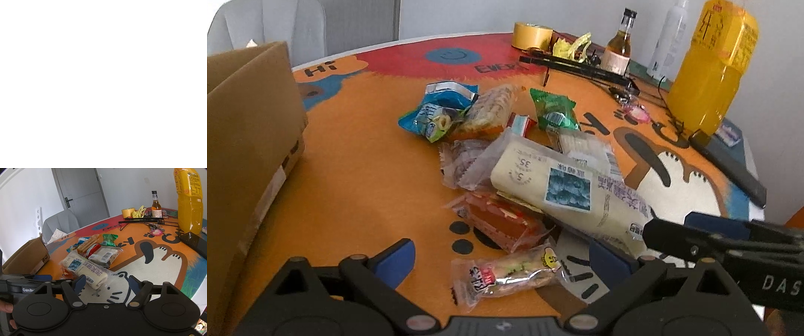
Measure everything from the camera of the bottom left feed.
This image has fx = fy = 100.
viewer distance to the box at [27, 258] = 249 mm.
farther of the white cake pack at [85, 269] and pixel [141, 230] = Pixel [141, 230].
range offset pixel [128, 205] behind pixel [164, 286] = 1125 mm.
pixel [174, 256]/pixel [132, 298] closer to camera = Pixel [132, 298].
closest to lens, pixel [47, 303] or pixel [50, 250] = Pixel [47, 303].
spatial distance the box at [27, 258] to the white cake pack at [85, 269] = 241 mm.
